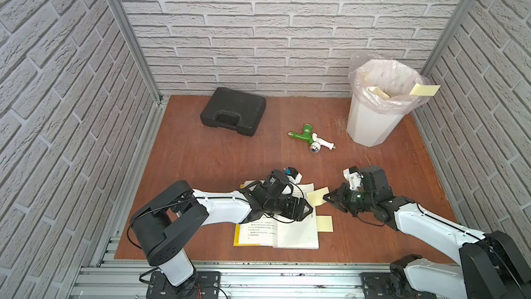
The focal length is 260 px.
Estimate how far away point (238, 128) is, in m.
1.06
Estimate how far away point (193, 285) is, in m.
0.67
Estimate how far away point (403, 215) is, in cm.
60.4
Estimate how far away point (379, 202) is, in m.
0.69
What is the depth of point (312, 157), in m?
1.03
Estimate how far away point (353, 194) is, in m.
0.78
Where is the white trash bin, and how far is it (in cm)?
(371, 128), 95.5 cm
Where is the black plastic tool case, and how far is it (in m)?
(242, 112), 1.089 m
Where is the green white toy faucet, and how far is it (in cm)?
(316, 142), 104.4 cm
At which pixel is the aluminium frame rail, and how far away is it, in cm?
(244, 285), 76.8 cm
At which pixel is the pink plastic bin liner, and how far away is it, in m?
(377, 91), 0.843 m
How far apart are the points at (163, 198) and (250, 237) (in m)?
0.40
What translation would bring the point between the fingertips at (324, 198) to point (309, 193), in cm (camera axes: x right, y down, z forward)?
-4.5, -0.7, 2.8
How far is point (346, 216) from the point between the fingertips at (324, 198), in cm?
10.2
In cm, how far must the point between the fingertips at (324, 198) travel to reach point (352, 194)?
12.0
